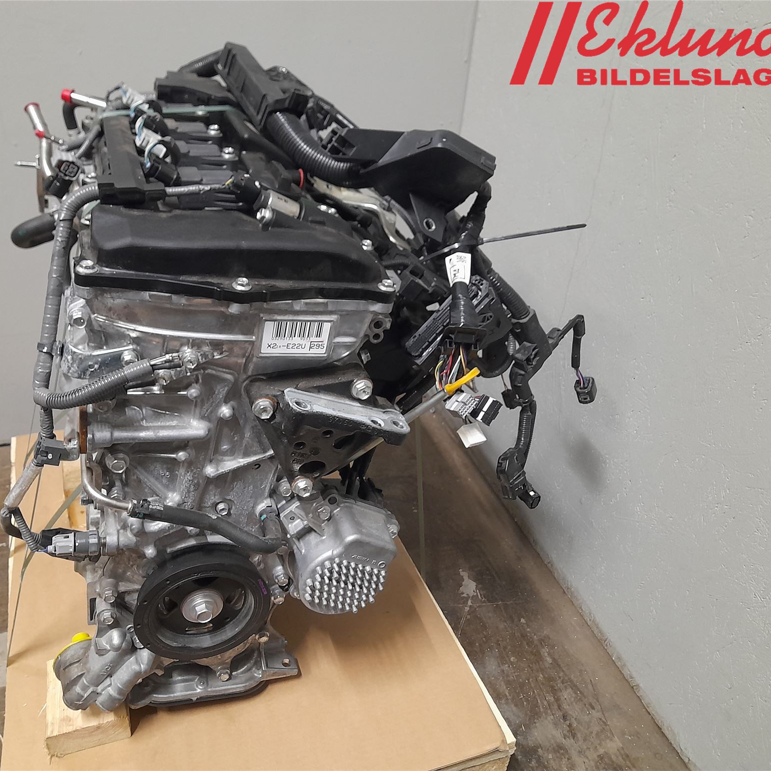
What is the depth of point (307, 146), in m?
0.787
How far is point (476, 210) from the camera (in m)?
0.750
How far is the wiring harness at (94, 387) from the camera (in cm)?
63.0
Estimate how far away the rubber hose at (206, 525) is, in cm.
73.0
